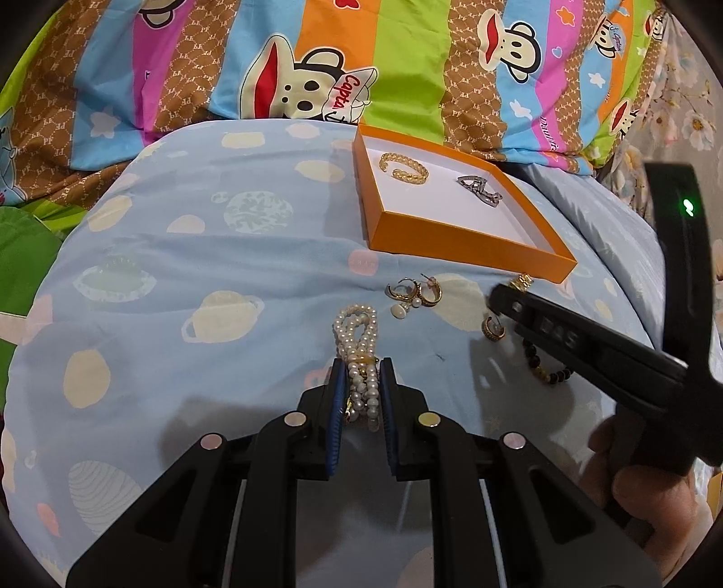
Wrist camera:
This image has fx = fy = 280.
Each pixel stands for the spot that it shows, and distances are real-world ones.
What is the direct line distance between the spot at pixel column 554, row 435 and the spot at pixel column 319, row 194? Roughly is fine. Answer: About 25 centimetres.
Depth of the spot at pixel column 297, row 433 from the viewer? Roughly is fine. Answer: The camera is 7 centimetres from the spot at pixel column 297, row 433.
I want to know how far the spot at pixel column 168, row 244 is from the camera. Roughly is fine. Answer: 15 centimetres or so.
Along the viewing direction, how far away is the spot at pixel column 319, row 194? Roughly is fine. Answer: Its depth is about 22 centimetres.
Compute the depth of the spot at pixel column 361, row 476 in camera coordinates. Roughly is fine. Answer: The spot at pixel column 361, row 476 sits about 10 centimetres away.
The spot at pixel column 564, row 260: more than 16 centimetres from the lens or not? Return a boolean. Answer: True
